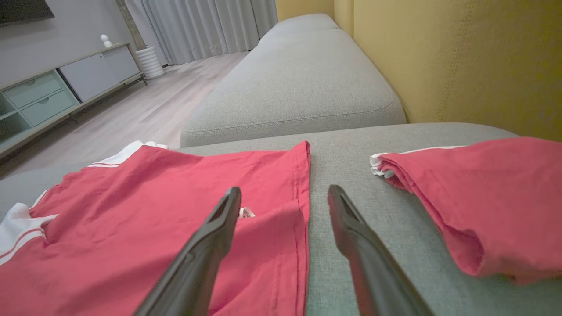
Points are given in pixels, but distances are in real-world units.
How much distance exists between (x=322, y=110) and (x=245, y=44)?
3330 millimetres

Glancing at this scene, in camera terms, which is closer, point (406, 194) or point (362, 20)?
point (406, 194)

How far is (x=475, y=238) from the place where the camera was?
4.99 inches

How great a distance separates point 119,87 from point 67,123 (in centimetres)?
62.4

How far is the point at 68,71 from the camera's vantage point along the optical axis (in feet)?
5.812

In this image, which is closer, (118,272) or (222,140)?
(118,272)

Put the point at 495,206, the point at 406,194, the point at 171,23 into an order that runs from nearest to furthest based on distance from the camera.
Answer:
the point at 495,206 < the point at 406,194 < the point at 171,23

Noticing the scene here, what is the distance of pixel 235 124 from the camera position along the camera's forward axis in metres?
0.498

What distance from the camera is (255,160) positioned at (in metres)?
0.278

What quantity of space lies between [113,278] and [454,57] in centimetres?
52.4

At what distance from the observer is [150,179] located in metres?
0.278

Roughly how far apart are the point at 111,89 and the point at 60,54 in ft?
1.702

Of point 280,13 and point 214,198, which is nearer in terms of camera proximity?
point 214,198

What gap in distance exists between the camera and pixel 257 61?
31.77 inches

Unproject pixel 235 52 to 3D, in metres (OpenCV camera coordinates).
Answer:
(-0.700, -1.877, 3.274)

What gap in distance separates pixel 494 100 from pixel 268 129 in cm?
41.1

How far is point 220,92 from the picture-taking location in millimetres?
623

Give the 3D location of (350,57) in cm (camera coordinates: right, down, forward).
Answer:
(21.7, -37.4, 67.8)

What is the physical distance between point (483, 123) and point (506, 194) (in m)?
0.323

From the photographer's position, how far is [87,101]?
76.19 inches

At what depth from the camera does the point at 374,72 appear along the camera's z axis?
1.865ft

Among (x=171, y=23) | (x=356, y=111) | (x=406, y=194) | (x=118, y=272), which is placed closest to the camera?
(x=118, y=272)

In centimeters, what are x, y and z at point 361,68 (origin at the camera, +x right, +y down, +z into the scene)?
(22.0, -29.5, 59.1)
